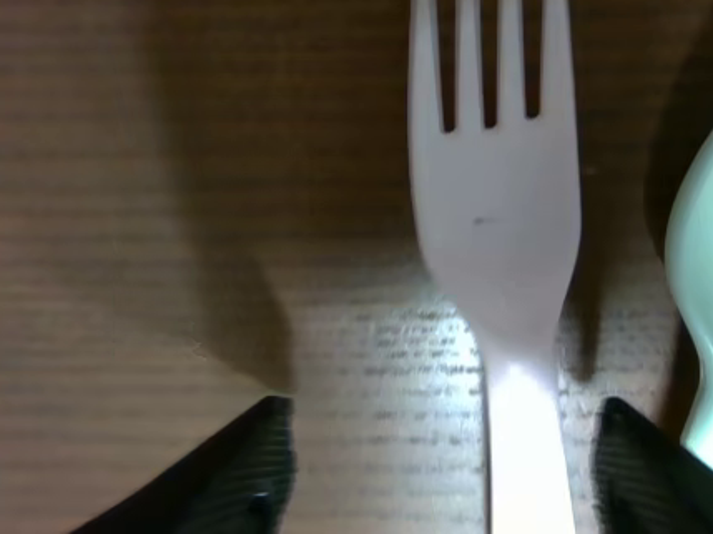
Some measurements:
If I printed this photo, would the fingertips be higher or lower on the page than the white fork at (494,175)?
lower
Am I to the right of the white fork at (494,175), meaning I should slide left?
no
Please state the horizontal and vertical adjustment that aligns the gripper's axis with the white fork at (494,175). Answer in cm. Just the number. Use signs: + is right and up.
1.0, 4.4
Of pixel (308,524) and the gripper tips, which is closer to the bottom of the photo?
pixel (308,524)
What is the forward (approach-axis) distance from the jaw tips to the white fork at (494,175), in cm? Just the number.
0.9
